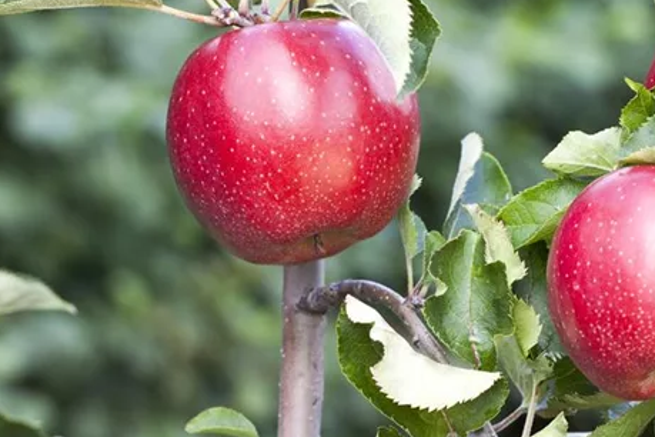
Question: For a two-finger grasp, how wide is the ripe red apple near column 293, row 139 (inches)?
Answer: roughly 3.2 inches

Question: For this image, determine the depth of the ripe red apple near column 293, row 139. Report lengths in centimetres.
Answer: It's 74.1 centimetres away.

